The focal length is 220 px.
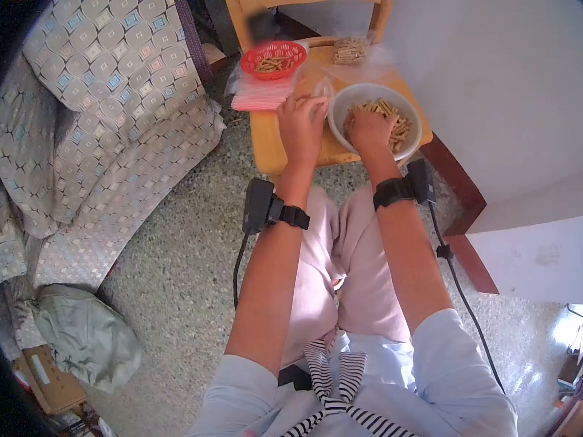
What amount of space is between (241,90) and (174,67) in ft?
0.666

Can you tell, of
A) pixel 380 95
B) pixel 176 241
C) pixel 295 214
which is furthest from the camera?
pixel 176 241

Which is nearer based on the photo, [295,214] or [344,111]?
[295,214]

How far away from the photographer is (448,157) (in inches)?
30.20

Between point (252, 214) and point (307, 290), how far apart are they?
0.172 meters

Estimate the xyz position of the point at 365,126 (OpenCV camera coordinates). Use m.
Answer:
(0.126, -0.161, 0.353)

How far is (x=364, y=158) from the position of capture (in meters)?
0.342

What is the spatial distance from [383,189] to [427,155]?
2.564ft

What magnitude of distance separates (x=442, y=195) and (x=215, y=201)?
1.022 meters

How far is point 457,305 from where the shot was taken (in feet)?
2.467

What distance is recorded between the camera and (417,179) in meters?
0.282

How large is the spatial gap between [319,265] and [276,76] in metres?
0.458

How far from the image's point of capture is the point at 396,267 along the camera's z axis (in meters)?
0.284

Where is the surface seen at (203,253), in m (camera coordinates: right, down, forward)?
(-0.383, 0.151, 0.910)

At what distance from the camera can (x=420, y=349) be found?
0.630ft

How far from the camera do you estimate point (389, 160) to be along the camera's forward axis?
32.6 cm

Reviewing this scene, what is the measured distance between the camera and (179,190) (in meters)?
0.969

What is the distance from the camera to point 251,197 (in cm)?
28.8

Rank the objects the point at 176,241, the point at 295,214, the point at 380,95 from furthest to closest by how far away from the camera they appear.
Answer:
the point at 176,241 → the point at 380,95 → the point at 295,214

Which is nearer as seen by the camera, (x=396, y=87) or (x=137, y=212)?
(x=396, y=87)

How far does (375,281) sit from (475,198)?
736mm

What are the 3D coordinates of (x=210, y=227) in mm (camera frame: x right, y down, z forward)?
(-351, 40, 922)

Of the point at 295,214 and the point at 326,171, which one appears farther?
the point at 326,171
